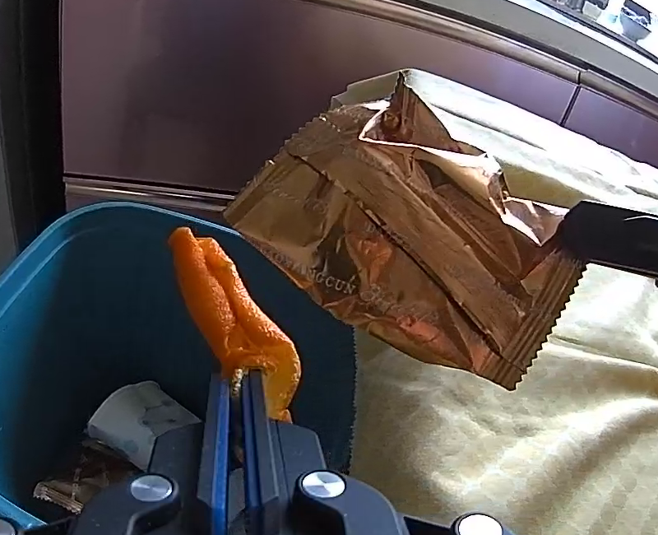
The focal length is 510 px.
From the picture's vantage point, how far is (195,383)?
0.348 m

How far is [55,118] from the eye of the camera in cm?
61.5

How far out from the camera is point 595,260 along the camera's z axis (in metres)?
0.148

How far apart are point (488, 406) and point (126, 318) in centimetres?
23.1

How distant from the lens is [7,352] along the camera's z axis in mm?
223

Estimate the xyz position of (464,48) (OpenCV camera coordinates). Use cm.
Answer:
(18.6, -27.8, 60.3)

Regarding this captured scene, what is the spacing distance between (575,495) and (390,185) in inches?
5.23

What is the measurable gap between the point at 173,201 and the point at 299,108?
0.228 metres

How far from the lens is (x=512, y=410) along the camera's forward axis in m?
0.183

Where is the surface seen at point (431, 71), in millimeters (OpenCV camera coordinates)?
(141, -252, 620)

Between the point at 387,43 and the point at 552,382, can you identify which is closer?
the point at 552,382

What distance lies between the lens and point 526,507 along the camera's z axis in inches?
5.84

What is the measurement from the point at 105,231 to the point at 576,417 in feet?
0.864

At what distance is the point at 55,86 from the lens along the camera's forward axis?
1.884 ft

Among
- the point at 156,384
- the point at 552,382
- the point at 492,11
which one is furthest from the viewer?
the point at 492,11

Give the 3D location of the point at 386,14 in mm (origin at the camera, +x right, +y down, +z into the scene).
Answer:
(81, -302, 559)

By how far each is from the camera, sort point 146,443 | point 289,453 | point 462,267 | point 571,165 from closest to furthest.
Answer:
point 289,453
point 462,267
point 146,443
point 571,165

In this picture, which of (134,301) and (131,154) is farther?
(131,154)

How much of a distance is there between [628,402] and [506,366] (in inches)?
4.38

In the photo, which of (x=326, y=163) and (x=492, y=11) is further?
(x=492, y=11)

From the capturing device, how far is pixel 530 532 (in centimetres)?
14.3

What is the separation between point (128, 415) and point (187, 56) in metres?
0.437

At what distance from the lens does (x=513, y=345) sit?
0.147 meters
